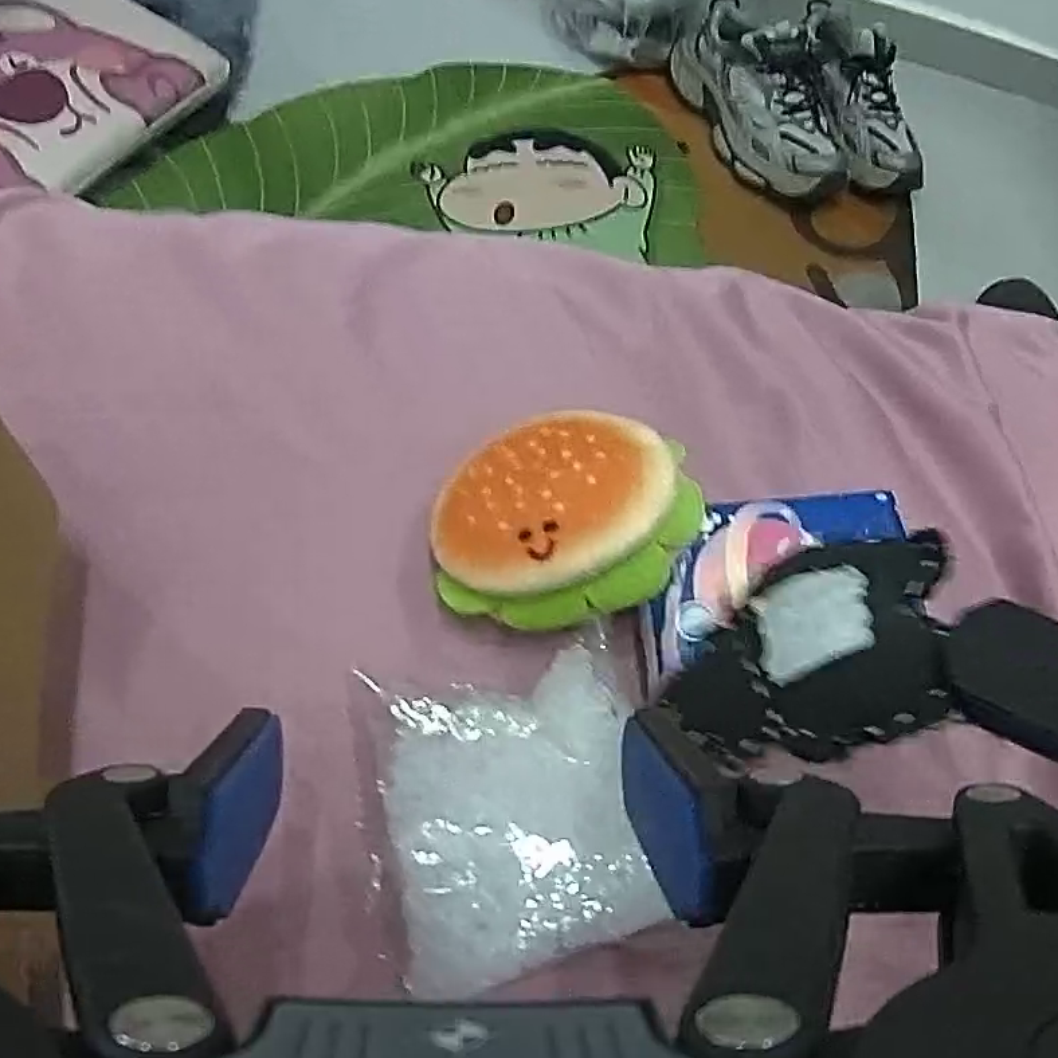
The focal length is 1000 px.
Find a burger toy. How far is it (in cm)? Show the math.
Pixel: (567, 521)
Edge pixels: (435, 560), (688, 478)
Size in pixels = sqrt((688 - 435)**2 + (560 - 478)**2) = 266 px
True size ~ 5.7 cm
Distance from the camera = focal length * true size / size in pixels = 1000 * 5.7 / 266 = 21.4 cm
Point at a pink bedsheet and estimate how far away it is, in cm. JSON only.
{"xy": [246, 406], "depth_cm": 24.3}
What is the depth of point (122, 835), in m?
0.086
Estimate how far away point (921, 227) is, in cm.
92.3
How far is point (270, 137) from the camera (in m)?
0.868
